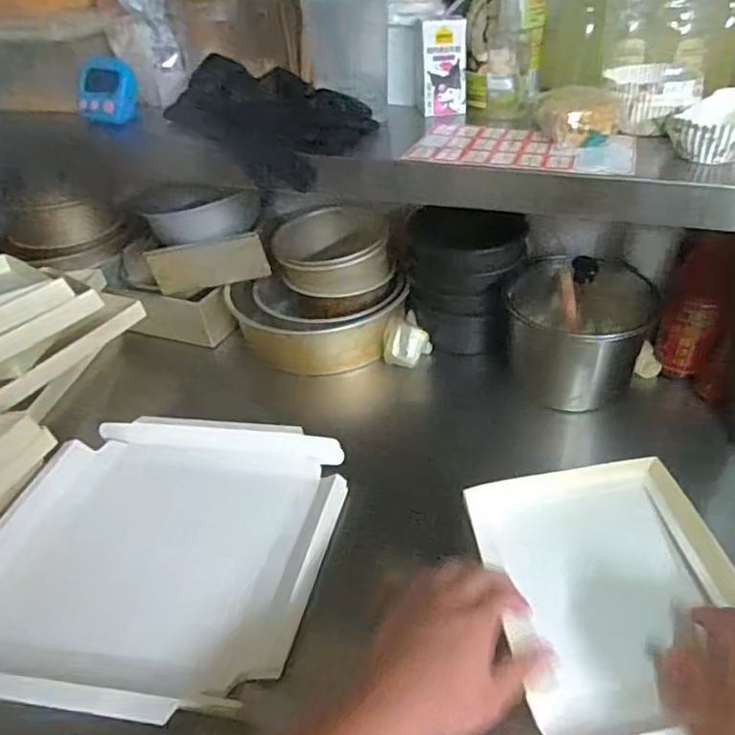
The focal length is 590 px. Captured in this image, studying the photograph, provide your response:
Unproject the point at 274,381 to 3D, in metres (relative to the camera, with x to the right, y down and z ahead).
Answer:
(-0.135, 0.027, 0.940)

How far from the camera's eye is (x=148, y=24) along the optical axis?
68.3 cm

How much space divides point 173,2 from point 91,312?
35.8 cm

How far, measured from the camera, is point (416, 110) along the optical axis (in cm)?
68.1

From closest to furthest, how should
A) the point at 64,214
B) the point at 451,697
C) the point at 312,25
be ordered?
the point at 451,697 < the point at 312,25 < the point at 64,214

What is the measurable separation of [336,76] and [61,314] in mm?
411

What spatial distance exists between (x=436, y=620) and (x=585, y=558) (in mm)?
215

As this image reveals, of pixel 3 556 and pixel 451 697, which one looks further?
pixel 3 556

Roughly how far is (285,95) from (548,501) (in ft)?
1.685

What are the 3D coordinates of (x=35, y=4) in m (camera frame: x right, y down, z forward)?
(-0.336, -0.375, 0.693)

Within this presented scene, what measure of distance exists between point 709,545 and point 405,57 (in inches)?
23.31

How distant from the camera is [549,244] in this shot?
0.785 m

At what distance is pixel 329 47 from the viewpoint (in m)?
0.617

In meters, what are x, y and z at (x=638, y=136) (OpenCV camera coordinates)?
(0.268, -0.224, 0.555)

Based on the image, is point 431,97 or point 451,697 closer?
point 451,697

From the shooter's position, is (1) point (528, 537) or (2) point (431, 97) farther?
(2) point (431, 97)

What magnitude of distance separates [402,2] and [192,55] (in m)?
0.247

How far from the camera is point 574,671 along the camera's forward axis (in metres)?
0.461

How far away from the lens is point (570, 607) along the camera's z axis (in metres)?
0.513

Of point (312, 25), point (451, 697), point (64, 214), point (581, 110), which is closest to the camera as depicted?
point (451, 697)

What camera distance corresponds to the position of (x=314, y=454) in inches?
26.38

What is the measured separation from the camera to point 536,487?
24.21 inches

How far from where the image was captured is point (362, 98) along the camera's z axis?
0.651 m
